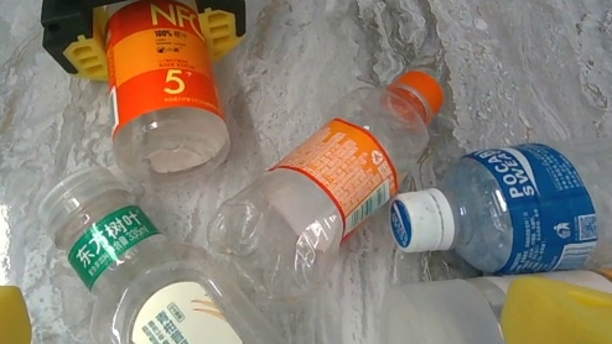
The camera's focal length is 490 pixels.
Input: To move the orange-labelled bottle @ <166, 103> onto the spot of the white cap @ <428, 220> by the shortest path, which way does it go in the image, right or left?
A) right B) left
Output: A
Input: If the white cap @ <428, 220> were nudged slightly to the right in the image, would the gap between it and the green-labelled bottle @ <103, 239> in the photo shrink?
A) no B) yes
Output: A
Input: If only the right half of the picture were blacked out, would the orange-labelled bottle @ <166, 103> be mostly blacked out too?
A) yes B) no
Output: B
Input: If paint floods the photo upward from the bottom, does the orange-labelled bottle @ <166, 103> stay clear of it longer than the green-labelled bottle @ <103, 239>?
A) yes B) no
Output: A
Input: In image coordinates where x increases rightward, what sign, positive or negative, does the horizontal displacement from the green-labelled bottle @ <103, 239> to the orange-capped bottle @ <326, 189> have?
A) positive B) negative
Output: A
